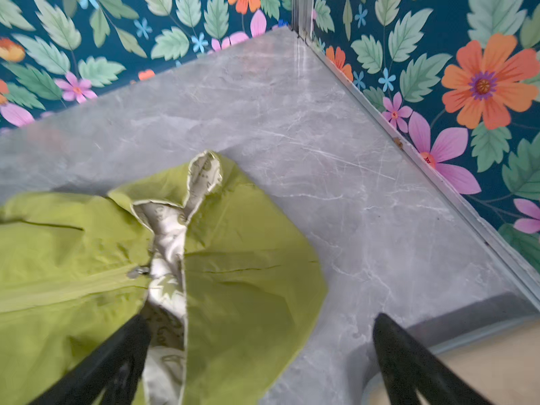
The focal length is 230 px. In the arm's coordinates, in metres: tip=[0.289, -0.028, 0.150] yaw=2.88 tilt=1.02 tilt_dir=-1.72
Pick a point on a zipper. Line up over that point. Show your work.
Zipper: pixel (28, 300)
Where the gripper would land: (275, 332)
Error right in the image ≈ -0.241 m
Error up in the image ≈ 0.028 m
Image right, in the arm's axes = (cos(yaw), sin(yaw)) = (cos(2.88), sin(2.88)) = (-0.966, 0.259)
Image up, in the arm's axes = (-sin(yaw), cos(yaw)) = (-0.259, -0.966)
Move = error right × image right + error up × image up = -0.241 × (-0.966, 0.259) + 0.028 × (-0.259, -0.966) = (0.226, -0.089) m
Target = tip + move = (0.289, -0.028) + (0.226, -0.089) = (0.515, -0.117) m
Length of the move = √(0.226² + (-0.089)²) = 0.243 m
Lined up before moving (within 0.02 m)? 0.243 ≥ 0.02, so no
